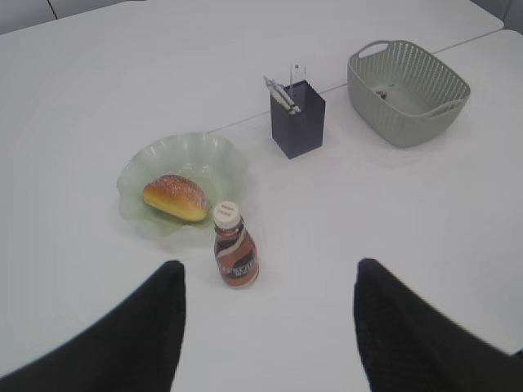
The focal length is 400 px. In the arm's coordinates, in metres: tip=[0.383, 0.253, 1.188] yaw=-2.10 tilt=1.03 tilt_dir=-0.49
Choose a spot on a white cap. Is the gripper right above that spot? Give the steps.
White cap: pixel (225, 214)
Going straight down, the gripper lands: below the image
Error right in the image: about -0.063 m
Error up in the image: about 0.213 m
Image right, in the arm's axes = (cos(yaw), sin(yaw)) = (cos(-2.10), sin(-2.10)) = (-0.505, -0.863)
Image up, in the arm's axes = (-sin(yaw), cos(yaw)) = (0.863, -0.505)
Move = error right * image right + error up * image up = -0.063 * (-0.505, -0.863) + 0.213 * (0.863, -0.505) = (0.216, -0.053) m
New position = tip + move = (0.383, 0.253) + (0.216, -0.053) = (0.599, 0.200) m
Distance to move = sqrt(0.216^2 + (-0.053)^2) = 0.222 m
Lined up (within 0.02 m)? 0.222 >= 0.02, so no
